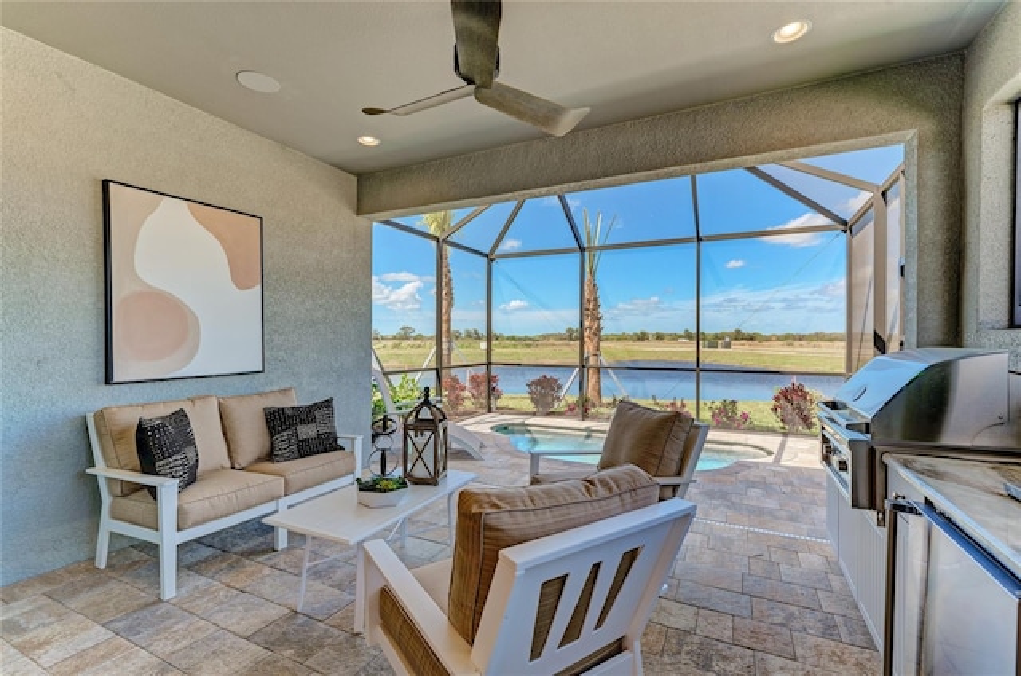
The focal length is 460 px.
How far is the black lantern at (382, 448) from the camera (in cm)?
259.8
